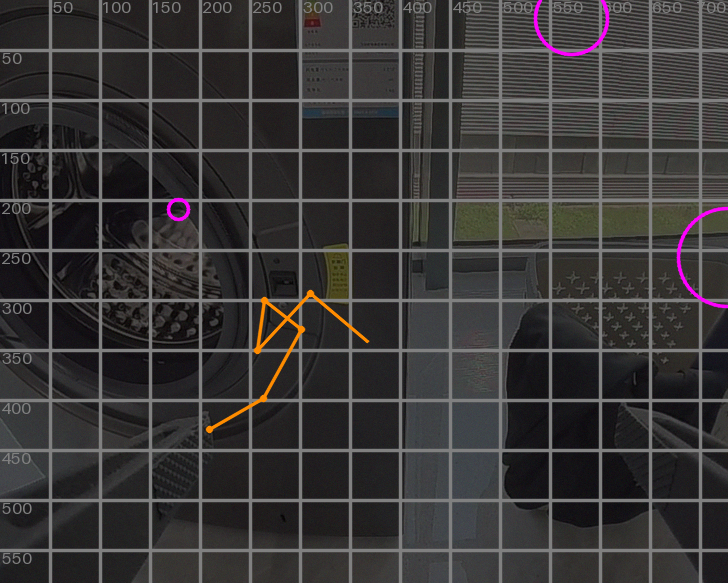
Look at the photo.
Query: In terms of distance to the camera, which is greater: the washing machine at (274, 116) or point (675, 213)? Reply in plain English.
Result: Point (675, 213), I'd say.
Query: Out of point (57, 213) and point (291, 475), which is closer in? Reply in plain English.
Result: Point (291, 475) is nearer.
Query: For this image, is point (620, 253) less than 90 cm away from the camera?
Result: Yes
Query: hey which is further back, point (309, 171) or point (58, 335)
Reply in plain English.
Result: Looks like point (58, 335).
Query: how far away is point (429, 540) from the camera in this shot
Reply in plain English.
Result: Close to 61.2 cm.
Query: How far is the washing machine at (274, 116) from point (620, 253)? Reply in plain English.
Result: Around 56.3 cm.
